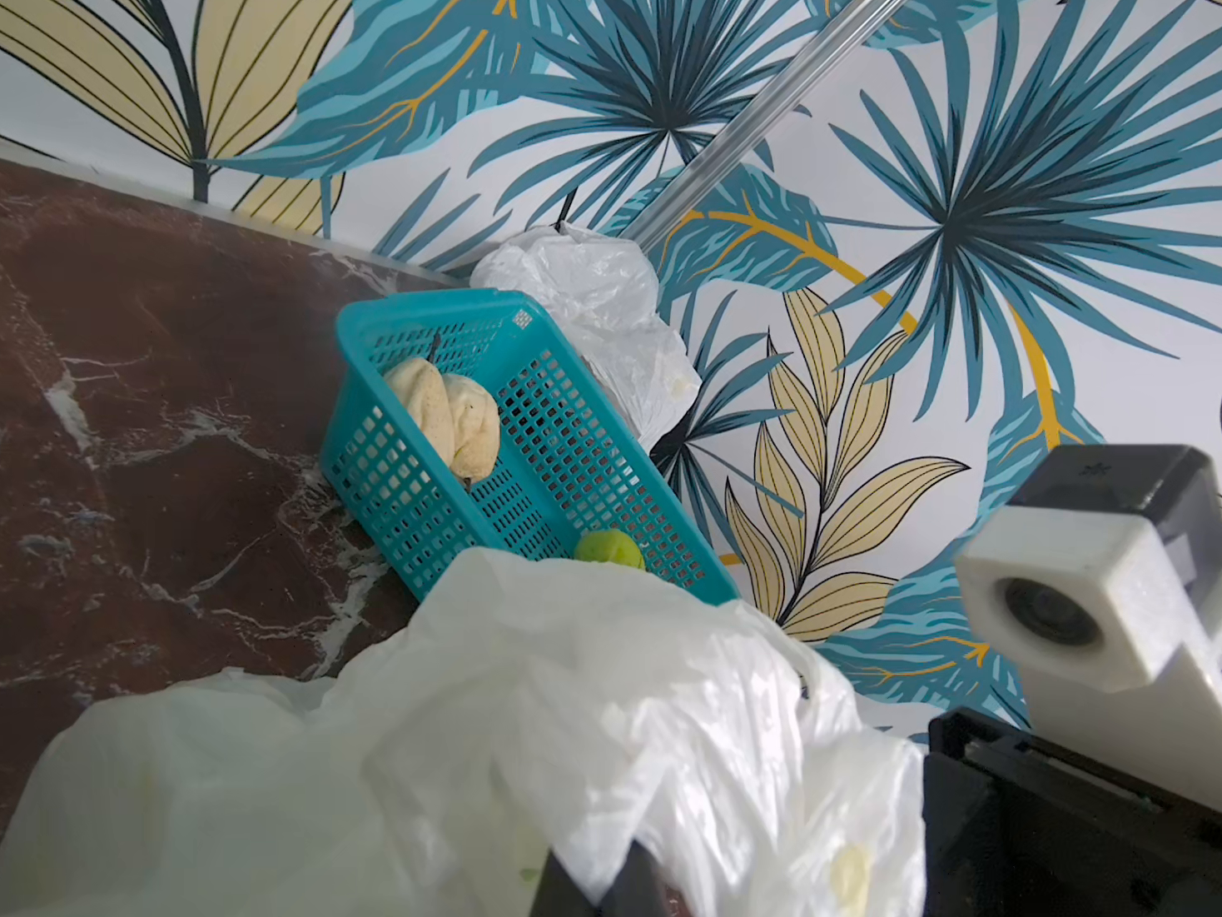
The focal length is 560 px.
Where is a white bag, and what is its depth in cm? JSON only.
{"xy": [588, 274], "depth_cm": 68.5}
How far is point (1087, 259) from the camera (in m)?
0.609
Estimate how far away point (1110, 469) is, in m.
0.123
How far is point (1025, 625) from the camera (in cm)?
13.2
